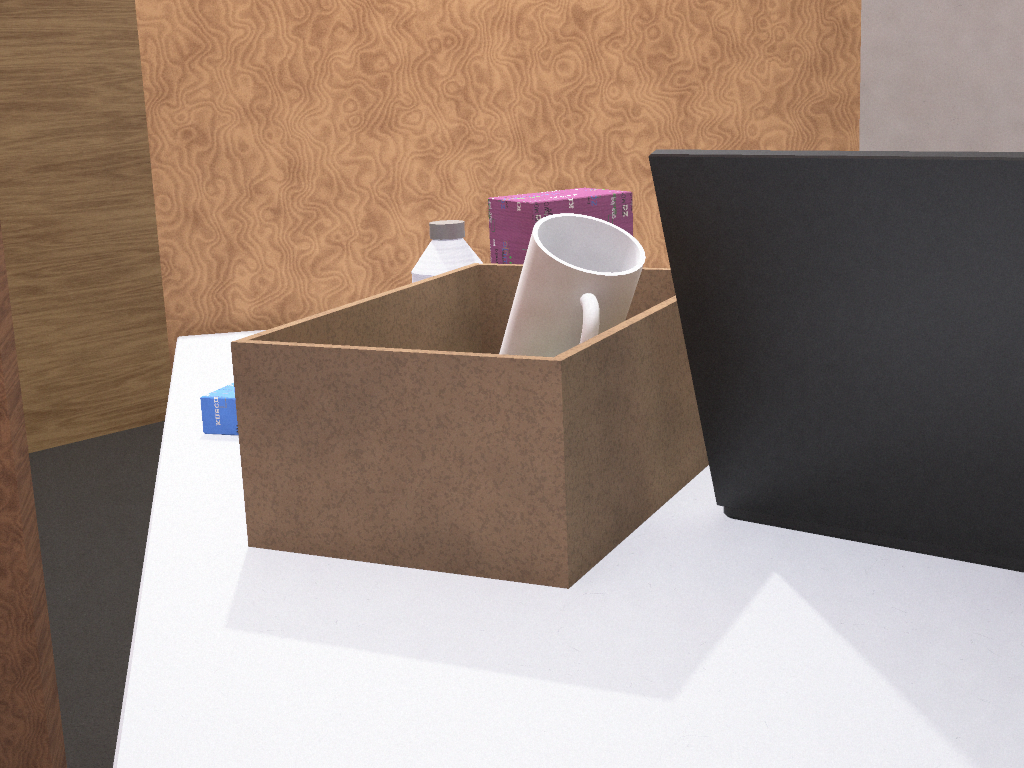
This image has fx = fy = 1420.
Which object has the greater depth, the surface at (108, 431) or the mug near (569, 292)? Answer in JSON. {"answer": "surface at (108, 431)"}
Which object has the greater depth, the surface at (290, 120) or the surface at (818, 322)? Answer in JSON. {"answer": "surface at (290, 120)"}
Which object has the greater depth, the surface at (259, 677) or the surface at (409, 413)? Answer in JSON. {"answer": "surface at (409, 413)"}
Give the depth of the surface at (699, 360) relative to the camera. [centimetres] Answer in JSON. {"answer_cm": 78.1}
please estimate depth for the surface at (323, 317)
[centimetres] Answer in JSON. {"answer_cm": 85.9}
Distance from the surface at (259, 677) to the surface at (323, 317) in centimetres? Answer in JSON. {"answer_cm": 27.9}
